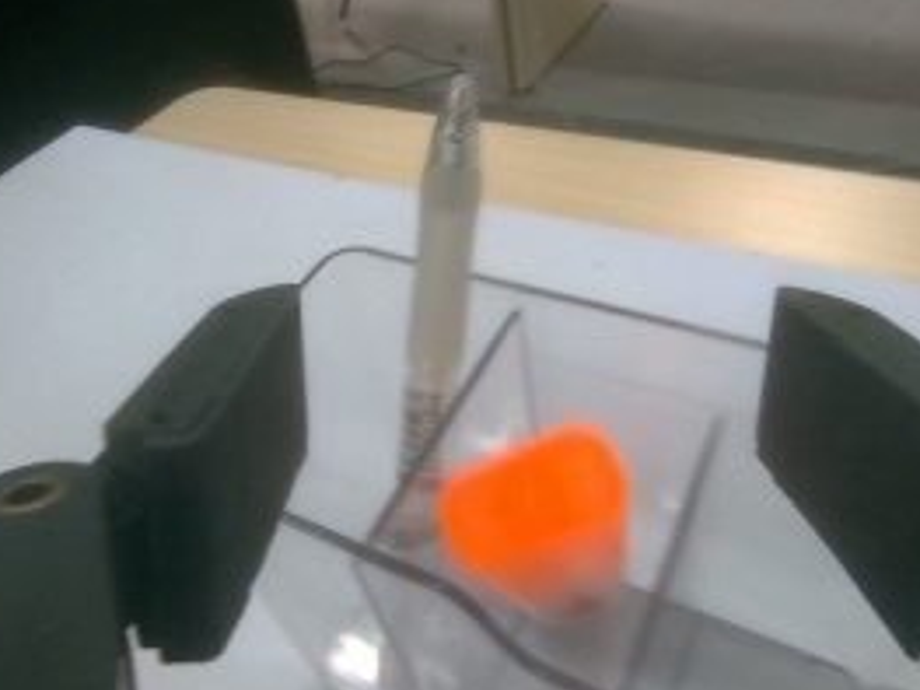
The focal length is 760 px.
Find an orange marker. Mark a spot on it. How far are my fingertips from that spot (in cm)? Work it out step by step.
Where the fingertips would meet: pixel (524, 328), depth ≈ 11.2 cm
Orange marker: pixel (533, 502), depth ≈ 11.6 cm
Forward = object depth - fingertip depth = 11.6 - 11.2 = 0.4 cm
Right of the fingertips ≈ 0.2 cm
Down from the fingertips ≈ 2.7 cm
Distance = √(forward² + right² + down²) = √(0.4² + 0.2² + 2.7²) = 2.7 cm
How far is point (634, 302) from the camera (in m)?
0.287
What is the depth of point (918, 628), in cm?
7.1
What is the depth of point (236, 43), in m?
1.356
